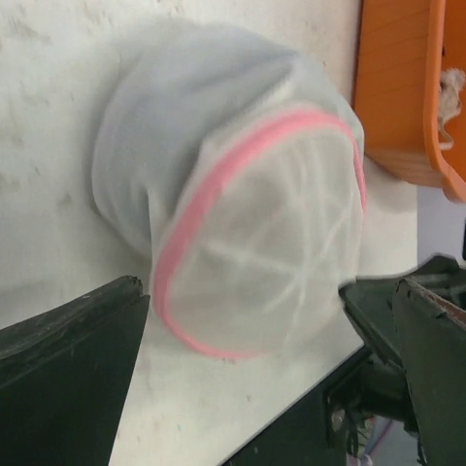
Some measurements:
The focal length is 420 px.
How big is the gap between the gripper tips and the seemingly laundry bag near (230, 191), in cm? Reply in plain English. approx 4.4 centimetres
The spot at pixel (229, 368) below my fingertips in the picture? yes
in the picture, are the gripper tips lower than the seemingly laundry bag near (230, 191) yes
